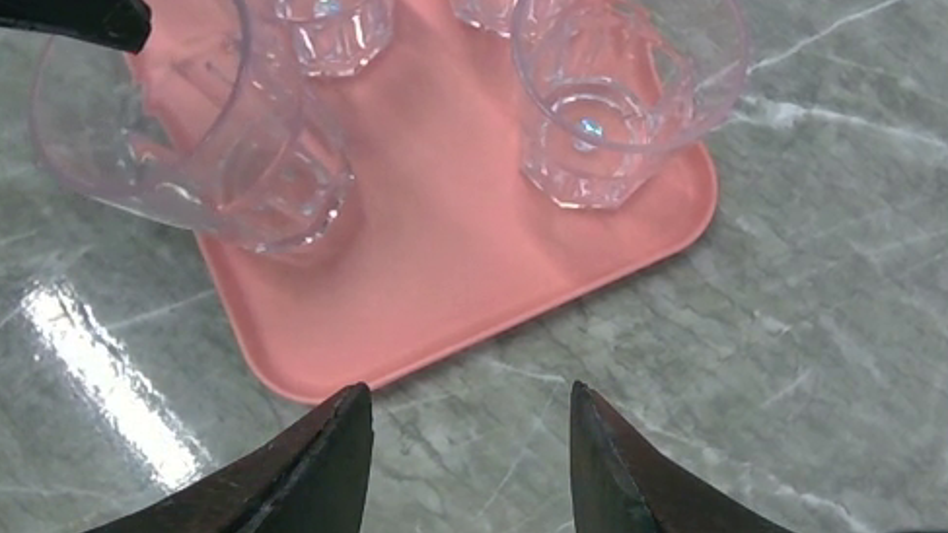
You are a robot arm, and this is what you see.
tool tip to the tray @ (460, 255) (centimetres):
19.4
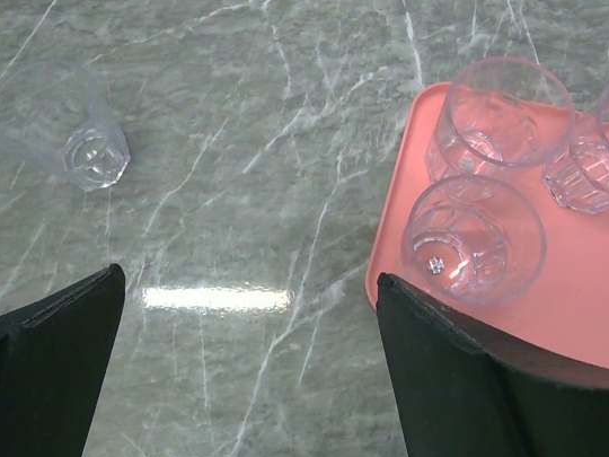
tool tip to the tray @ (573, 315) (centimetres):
31.1
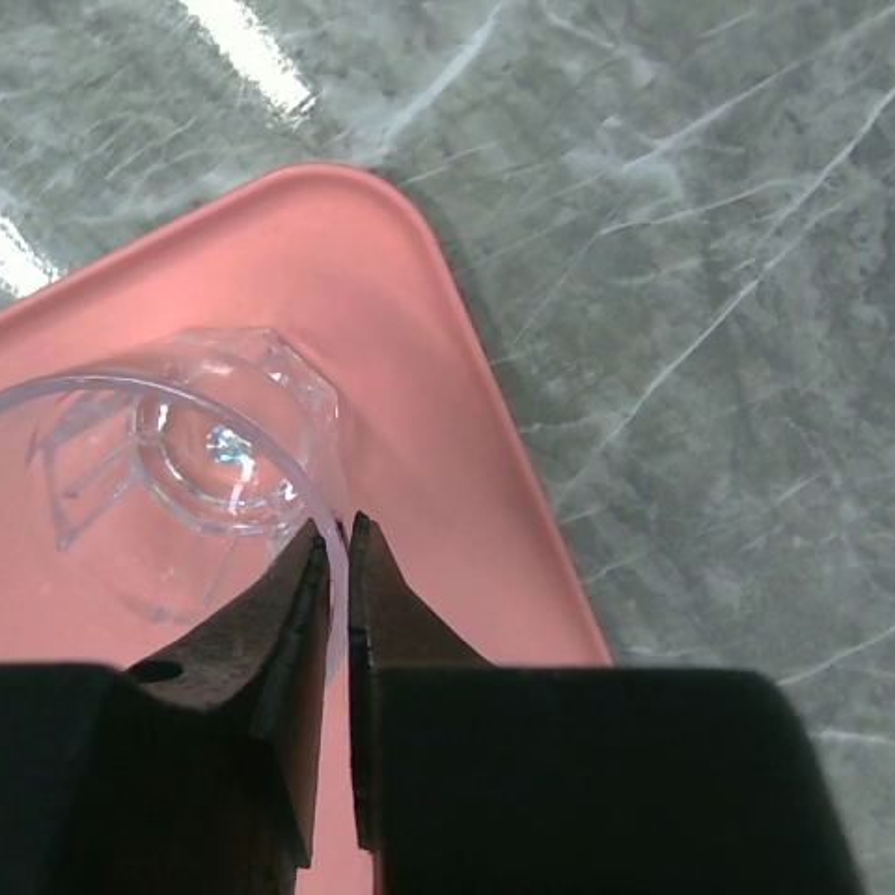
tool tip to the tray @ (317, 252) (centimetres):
9.2
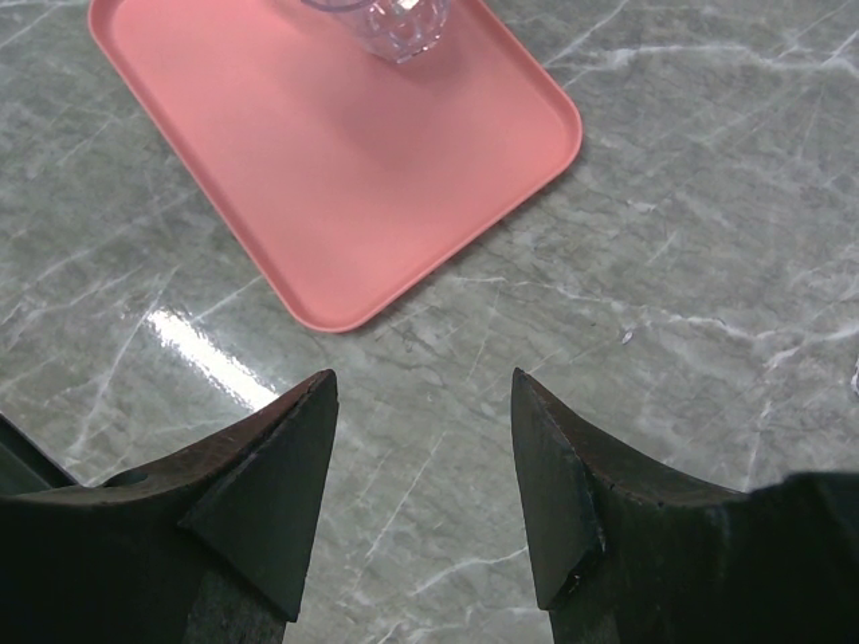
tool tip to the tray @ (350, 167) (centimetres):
23.5
